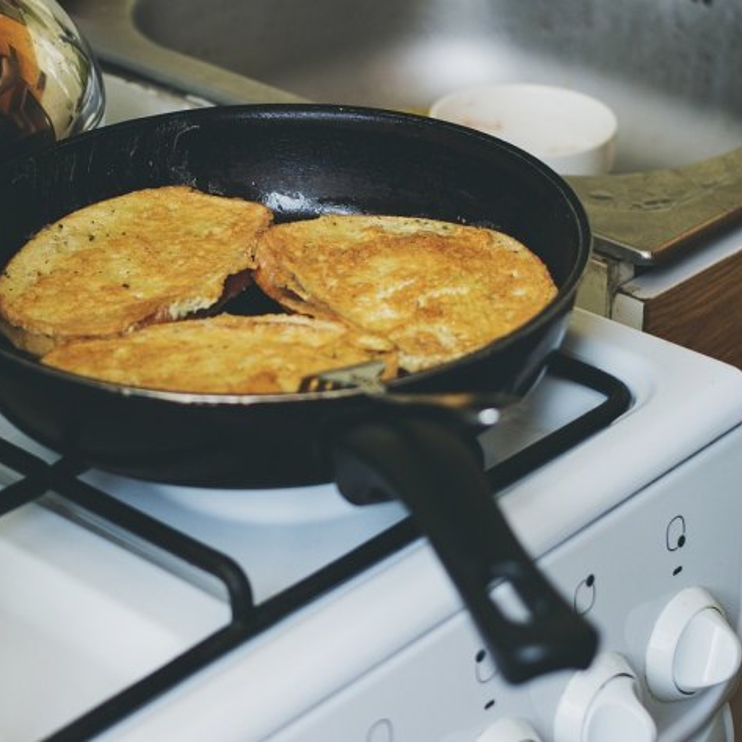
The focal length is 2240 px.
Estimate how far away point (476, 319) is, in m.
0.95
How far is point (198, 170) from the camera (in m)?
1.07
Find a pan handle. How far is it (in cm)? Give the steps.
Location: (466, 540)
Edges: (372, 421), (570, 665)
Apparent span = sqrt((570 - 372)**2 + (665 - 421)**2) = 314 px
Real span ~ 10.4 cm
Depth = focal length * real span / apparent span = 2240 * 10.4 / 314 = 74.2 cm
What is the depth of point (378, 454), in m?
0.77
